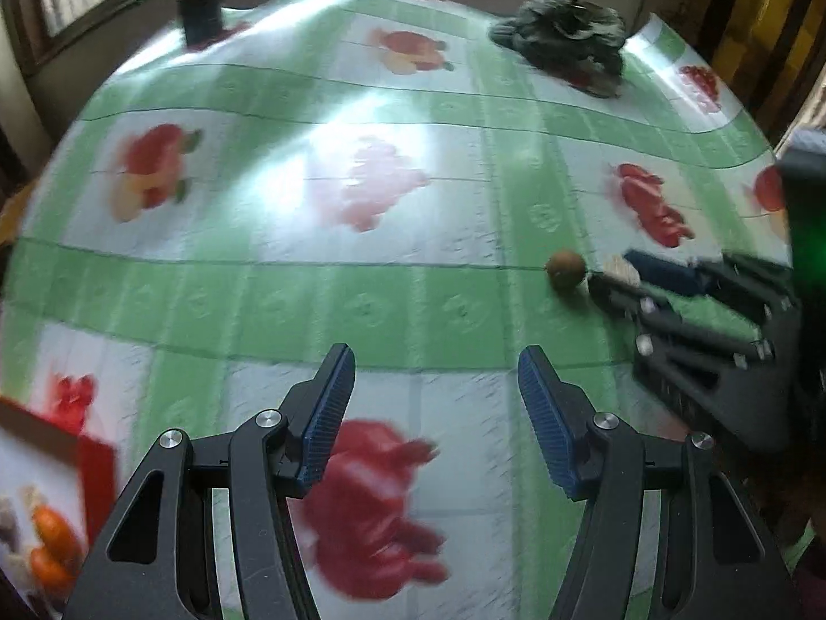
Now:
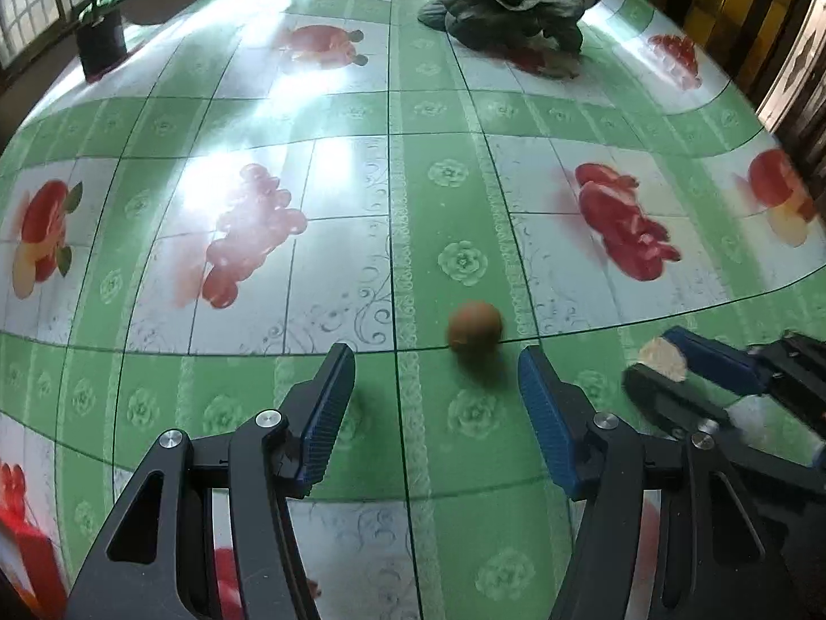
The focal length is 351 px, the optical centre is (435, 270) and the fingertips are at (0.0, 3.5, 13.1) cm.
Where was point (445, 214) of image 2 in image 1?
[528, 185]
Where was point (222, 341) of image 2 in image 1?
[366, 254]
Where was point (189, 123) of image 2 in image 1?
[307, 95]
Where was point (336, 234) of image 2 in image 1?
[452, 190]
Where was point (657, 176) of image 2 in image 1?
[678, 179]
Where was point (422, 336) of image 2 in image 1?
[521, 260]
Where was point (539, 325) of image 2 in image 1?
[596, 263]
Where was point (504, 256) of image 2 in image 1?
[571, 217]
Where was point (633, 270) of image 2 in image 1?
[659, 239]
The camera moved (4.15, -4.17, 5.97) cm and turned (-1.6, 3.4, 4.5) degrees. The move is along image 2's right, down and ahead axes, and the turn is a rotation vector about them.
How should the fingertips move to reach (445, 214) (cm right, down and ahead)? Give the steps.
Same point in image 1: (528, 185)
Lens distortion: too large to triangulate
Depth by eye ≈ 17.7 cm
Right of the camera = (x - centre x) · depth / focal length = (445 - 435) · 17.7 / 351 = 0.5 cm
Down from the camera = (y - centre y) · depth / focal length = (214 - 270) · 17.7 / 351 = -2.8 cm
Offset = (right, down, depth) - fingertips = (0.5, -2.8, 17.7) - (0.0, 3.5, 13.1) = (0.5, -6.3, 4.6) cm
Between the fingers? no
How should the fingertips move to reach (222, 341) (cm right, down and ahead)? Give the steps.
Same point in image 1: (366, 254)
Lens distortion: too large to triangulate
Depth by eye ≈ 13.2 cm
Right of the camera ≈ -9.4 cm
Down from the camera ≈ 3.1 cm
Offset = (right, down, depth) - fingertips = (-9.4, 3.1, 13.2) - (0.0, 3.5, 13.1) = (-9.4, -0.4, 0.1) cm
Between the fingers? no
